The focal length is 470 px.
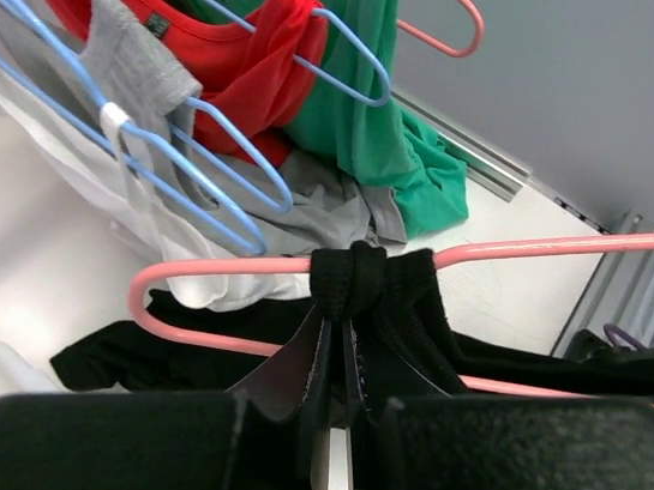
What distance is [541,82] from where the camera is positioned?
0.577 m

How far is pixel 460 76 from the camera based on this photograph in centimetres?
64.6

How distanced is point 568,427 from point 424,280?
9.3cm

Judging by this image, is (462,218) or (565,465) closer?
(565,465)

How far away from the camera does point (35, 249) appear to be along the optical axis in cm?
51.9

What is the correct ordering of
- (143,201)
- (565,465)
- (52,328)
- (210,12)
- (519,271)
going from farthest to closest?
(519,271) > (52,328) > (210,12) > (143,201) > (565,465)

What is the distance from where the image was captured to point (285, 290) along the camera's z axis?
1.574ft

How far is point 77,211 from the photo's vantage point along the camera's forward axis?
0.547 meters

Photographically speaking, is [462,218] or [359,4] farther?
[462,218]

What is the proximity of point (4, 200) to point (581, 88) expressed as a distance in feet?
2.249

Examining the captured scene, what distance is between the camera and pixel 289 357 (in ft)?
0.317

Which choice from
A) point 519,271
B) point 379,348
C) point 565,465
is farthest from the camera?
point 519,271

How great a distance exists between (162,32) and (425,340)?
330 millimetres

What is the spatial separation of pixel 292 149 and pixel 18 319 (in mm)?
338

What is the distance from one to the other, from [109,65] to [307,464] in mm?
212

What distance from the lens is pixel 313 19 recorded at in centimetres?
25.0

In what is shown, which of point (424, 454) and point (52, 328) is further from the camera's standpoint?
point (52, 328)

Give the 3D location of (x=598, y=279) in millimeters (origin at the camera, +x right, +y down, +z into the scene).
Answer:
(341, 44, 575)

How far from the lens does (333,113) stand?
0.416 metres

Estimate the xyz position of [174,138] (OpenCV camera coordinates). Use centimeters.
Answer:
(-7.8, -5.5, 24.6)

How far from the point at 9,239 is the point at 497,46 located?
613 millimetres

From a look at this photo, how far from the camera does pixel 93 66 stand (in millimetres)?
227

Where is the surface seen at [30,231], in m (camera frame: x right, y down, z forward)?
(-0.328, -0.014, 0.529)
